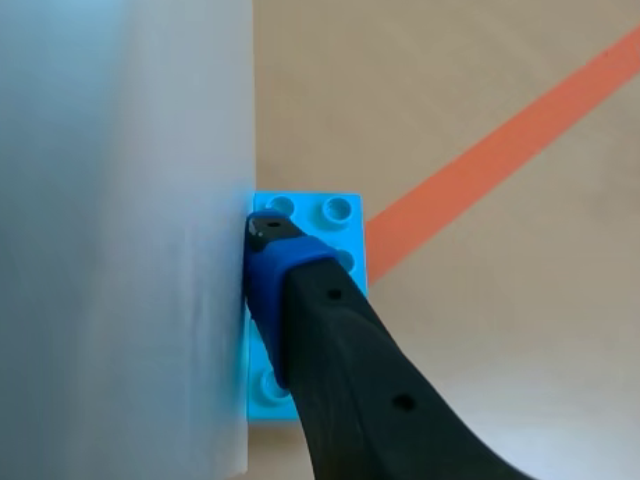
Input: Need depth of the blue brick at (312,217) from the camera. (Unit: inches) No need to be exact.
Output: around 6 in
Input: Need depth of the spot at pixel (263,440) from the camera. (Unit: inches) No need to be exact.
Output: around 7 in
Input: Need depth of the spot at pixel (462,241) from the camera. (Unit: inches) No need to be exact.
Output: around 9 in
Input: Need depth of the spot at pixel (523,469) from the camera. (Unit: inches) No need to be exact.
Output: around 7 in
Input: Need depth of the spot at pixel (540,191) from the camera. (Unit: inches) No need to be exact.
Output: around 10 in
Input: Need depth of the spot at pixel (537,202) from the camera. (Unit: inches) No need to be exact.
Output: around 9 in
